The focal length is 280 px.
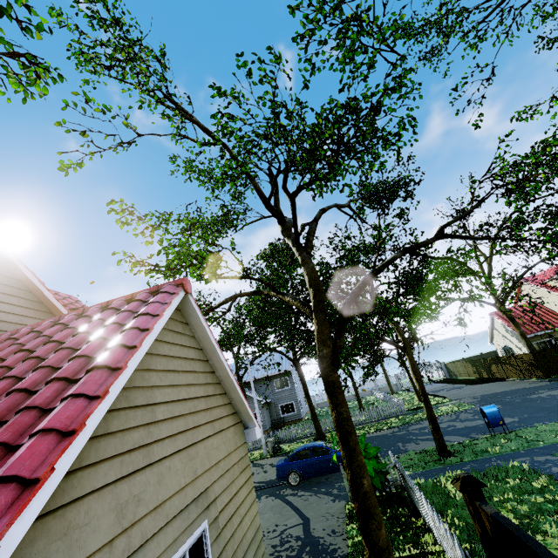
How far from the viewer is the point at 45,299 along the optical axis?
8.27 m

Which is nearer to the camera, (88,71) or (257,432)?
(257,432)

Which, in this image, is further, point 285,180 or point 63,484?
point 285,180

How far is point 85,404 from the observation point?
2.83 metres

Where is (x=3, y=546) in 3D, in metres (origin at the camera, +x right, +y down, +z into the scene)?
(-1.82, 1.77, 1.84)

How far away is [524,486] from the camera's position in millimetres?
8148

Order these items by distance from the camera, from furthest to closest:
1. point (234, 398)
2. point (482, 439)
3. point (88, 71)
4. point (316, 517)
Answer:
point (482, 439), point (316, 517), point (88, 71), point (234, 398)

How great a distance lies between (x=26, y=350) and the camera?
4.67m

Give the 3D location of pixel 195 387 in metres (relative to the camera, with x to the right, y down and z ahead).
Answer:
(-1.66, 2.17, 5.58)

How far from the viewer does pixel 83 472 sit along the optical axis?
9.29ft

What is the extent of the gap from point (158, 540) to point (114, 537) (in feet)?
2.65

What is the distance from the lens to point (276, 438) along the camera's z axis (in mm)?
25156

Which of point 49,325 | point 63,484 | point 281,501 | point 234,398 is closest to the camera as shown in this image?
point 63,484

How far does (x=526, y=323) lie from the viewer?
30547 millimetres

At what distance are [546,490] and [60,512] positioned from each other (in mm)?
11347

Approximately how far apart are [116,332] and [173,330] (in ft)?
3.74

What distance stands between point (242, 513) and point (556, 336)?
37657 millimetres

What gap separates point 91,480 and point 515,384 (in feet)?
106

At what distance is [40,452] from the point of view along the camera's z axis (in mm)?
2336

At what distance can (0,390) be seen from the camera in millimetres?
3625

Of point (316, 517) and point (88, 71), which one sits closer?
point (88, 71)

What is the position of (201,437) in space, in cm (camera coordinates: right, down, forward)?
(-145, 297, 523)

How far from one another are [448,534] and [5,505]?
6.79 meters
